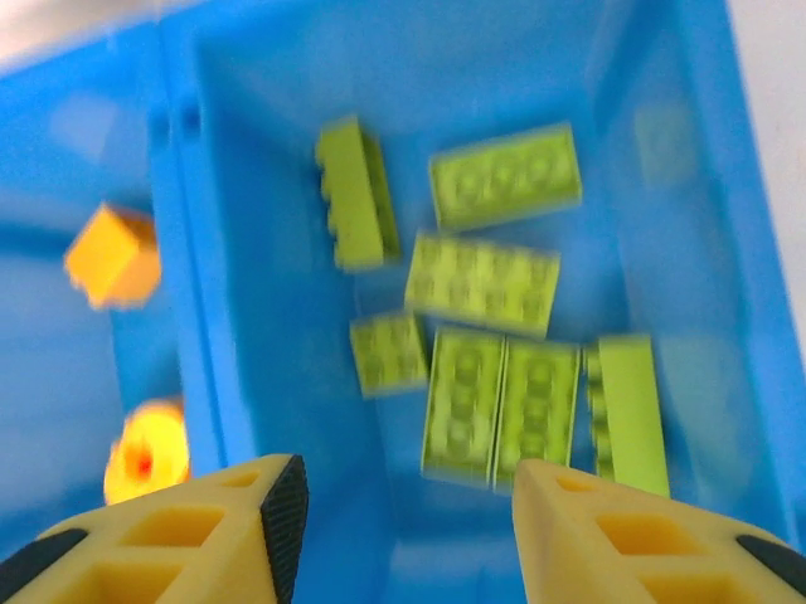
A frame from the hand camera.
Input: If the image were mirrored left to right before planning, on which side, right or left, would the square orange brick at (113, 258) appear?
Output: right
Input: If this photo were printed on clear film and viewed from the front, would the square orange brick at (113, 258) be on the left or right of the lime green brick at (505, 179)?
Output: left
